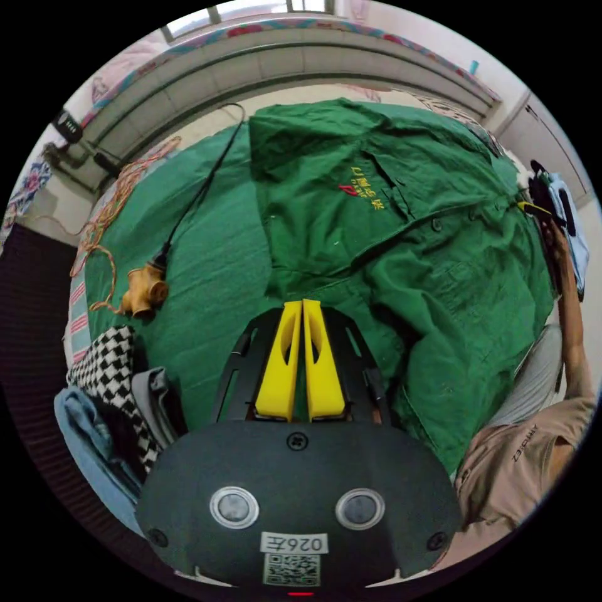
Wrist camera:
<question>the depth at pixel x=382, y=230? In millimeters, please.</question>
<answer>Approx. 225 millimeters.</answer>
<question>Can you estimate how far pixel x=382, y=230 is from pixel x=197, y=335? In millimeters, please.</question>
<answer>Approx. 312 millimeters.</answer>
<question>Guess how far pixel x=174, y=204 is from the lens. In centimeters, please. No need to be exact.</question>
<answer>Approx. 25 centimeters.</answer>
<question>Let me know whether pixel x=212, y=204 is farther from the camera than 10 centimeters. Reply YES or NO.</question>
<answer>YES.</answer>
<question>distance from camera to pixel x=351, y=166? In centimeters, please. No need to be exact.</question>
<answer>Approx. 23 centimeters.</answer>
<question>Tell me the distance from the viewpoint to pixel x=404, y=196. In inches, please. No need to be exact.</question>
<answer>Approx. 9 inches.</answer>
